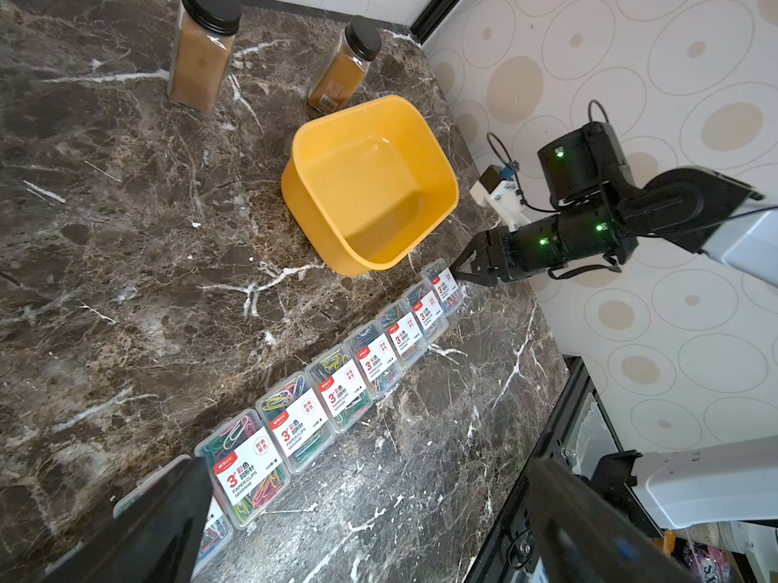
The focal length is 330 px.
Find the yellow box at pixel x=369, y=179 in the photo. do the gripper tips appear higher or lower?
Lower.
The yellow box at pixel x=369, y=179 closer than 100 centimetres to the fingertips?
Yes.
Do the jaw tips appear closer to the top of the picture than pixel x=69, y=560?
Yes.
